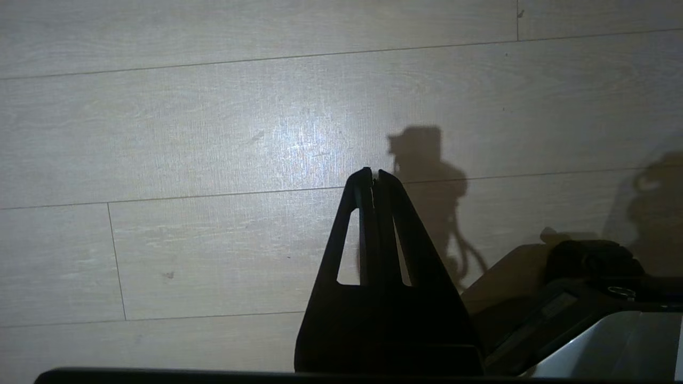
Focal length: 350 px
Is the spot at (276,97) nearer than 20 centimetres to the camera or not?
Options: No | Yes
No

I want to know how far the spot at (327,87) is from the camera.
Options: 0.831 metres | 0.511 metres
0.511 metres

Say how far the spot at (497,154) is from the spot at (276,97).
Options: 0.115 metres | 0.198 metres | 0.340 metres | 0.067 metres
0.340 metres

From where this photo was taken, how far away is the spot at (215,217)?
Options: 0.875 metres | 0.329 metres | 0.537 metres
0.537 metres

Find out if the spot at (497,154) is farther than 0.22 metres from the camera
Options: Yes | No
Yes

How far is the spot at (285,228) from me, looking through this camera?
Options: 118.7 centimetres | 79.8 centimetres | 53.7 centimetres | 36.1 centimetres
53.7 centimetres

